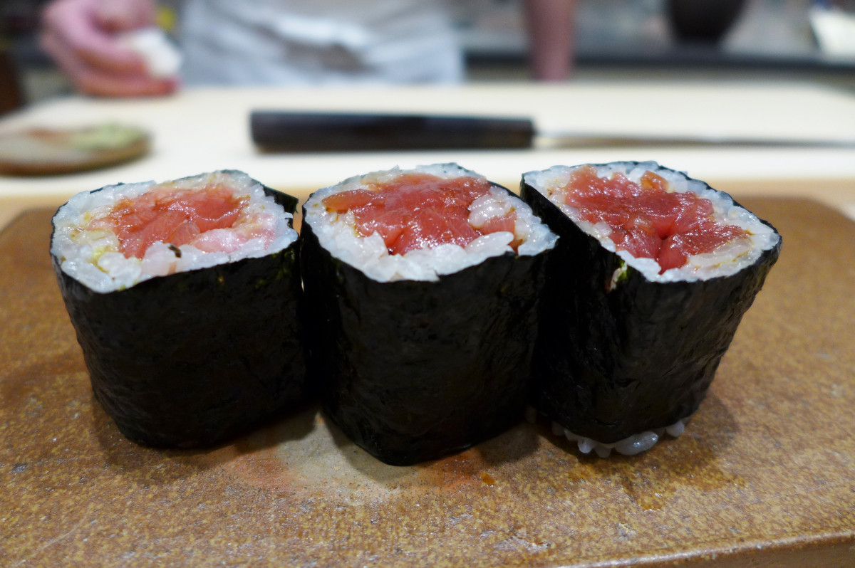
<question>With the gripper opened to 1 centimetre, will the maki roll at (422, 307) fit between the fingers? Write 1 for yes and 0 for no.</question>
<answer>0</answer>
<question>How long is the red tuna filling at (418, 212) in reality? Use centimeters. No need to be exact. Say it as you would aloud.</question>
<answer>Two centimetres</answer>
